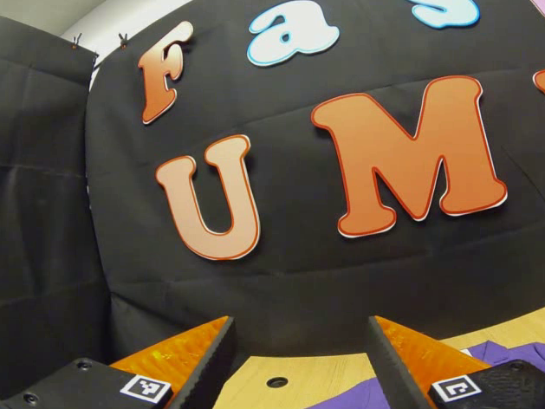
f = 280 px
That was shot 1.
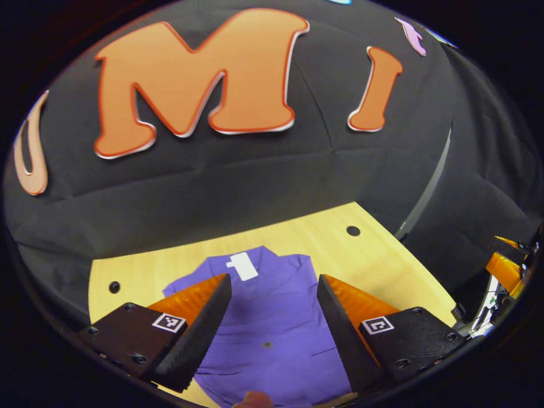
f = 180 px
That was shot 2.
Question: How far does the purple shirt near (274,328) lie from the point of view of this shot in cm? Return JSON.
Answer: {"result_cm": 34.2}

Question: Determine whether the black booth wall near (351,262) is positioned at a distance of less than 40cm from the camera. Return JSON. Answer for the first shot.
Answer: {"result": false}

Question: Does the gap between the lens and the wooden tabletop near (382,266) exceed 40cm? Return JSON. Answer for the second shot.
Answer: {"result": true}

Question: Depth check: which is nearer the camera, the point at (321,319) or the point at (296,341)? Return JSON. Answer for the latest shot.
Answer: {"result": "point at (296,341)"}

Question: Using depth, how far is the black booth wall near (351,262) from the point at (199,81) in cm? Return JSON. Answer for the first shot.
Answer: {"result_cm": 70.3}

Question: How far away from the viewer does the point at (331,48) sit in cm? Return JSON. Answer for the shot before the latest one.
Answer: {"result_cm": 56.9}

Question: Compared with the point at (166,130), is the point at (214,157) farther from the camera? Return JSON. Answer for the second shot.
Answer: {"result": true}

